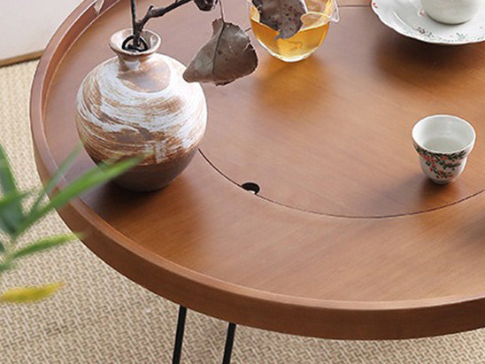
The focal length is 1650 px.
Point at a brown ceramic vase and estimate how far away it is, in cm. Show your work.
Location: (142, 113)
Opposite edges: (113, 34), (166, 184)
Apparent size = √((166 − 113)² + (184 − 34)²) = 159 px
Real size ≈ 14.7 cm
Distance = focal length × real size / apparent size = 1650 × 14.7 / 159 = 152.5 cm
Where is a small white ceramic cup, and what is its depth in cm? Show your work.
Location: (442, 145)
Opposite edges: (441, 183), (444, 115)
Apparent size = √((444 − 441)² + (183 − 115)²) = 68 px
Real size ≈ 6.6 cm
Distance = focal length × real size / apparent size = 1650 × 6.6 / 68 = 160.1 cm
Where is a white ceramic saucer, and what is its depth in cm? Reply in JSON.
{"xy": [427, 29], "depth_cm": 179.0}
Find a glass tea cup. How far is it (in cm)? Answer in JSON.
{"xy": [310, 19], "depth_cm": 175.2}
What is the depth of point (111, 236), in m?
1.527
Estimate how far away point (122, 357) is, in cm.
197.9
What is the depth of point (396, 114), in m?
1.700
